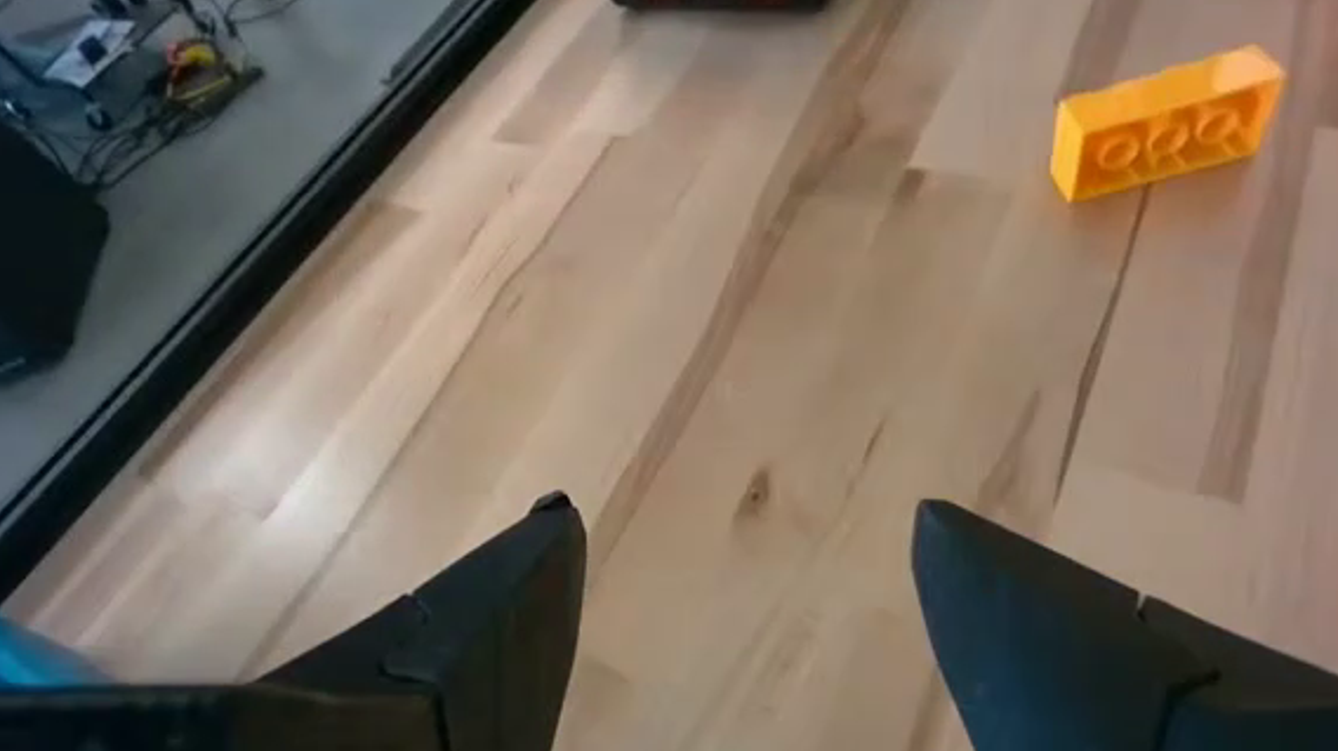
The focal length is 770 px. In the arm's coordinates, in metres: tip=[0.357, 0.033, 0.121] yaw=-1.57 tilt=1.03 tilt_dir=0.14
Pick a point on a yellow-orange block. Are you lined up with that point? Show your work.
Yellow-orange block: pixel (1176, 121)
Going straight down, the gripper lands at: (822, 741)
Gap right in the image ≈ 0.141 m
Gap up in the image ≈ 0.177 m
Image right, in the arm's axes = (cos(yaw), sin(yaw)) = (cos(-1.57), sin(-1.57)) = (0.001, -1.000)
Image up, in the arm's axes = (-sin(yaw), cos(yaw)) = (1.000, 0.001)
Move = gap right * image right + gap up * image up = 0.141 * (0.001, -1.000) + 0.177 * (1.000, 0.001) = (0.177, -0.141) m
New position = tip + move = (0.357, 0.033) + (0.177, -0.141) = (0.534, -0.108) m
Distance to move = sqrt(0.177^2 + (-0.141)^2) = 0.226 m
Lined up (within 0.02 m)? 0.226 >= 0.02, so no
